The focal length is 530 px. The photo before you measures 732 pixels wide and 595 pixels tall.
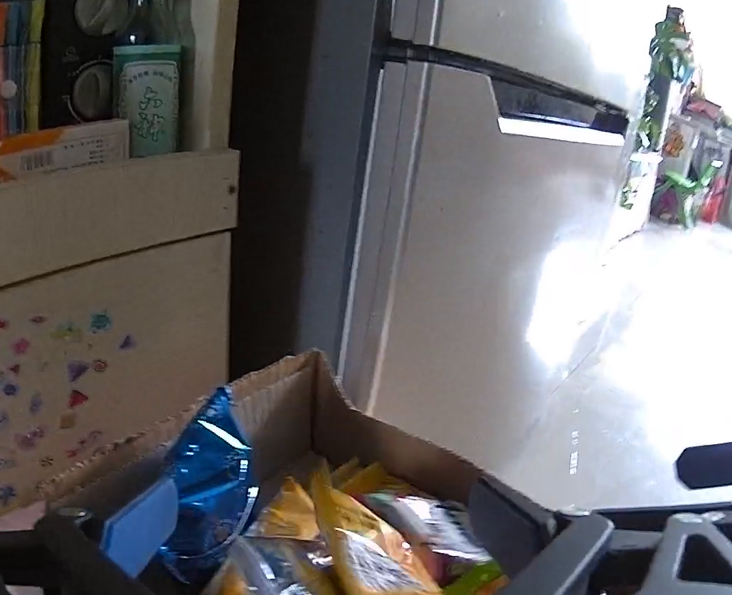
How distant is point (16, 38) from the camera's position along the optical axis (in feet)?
0.841

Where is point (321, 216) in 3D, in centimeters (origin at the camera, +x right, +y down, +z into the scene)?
(-3.5, -6.5, 42.0)

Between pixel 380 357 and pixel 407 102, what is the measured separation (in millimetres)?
185

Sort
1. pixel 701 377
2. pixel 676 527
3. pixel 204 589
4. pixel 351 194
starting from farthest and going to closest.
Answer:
pixel 701 377 > pixel 351 194 > pixel 204 589 > pixel 676 527

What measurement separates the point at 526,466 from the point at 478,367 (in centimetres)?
38.2

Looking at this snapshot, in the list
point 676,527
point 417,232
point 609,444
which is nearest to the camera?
point 676,527

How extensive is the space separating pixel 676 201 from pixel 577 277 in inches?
120.51

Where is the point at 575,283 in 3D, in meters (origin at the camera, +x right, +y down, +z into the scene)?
(0.298, -0.025, 0.712)

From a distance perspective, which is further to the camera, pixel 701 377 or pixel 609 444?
pixel 701 377

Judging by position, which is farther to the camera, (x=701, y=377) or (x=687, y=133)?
(x=687, y=133)

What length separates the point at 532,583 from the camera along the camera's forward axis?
0.065 m

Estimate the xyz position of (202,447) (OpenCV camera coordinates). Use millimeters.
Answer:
(-76, 69, 232)

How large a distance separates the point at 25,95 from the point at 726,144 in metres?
4.692

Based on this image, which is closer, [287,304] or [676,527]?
[676,527]

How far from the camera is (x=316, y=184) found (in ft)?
1.360

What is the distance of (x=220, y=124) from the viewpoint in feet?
1.114

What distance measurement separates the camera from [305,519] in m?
0.237

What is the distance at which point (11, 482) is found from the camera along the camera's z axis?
0.916 ft

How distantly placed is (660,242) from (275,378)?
2.787 meters

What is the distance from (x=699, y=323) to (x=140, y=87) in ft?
5.978

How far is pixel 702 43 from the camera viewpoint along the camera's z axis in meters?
3.374

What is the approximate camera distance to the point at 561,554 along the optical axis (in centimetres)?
7.4

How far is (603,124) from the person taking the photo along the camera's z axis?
2.033 ft
